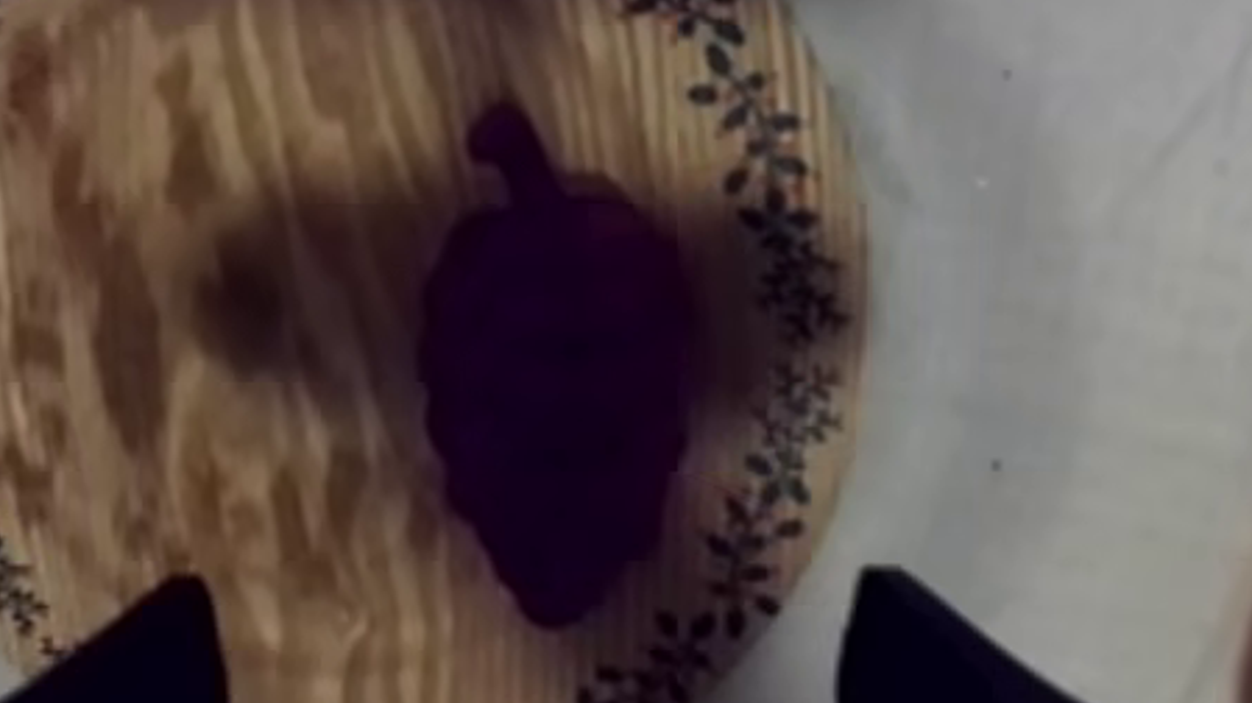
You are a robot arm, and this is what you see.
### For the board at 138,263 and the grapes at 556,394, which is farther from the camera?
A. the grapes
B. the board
B

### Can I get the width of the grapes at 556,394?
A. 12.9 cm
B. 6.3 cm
B

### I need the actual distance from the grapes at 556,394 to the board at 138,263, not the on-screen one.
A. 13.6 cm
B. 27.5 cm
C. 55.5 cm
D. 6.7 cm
A

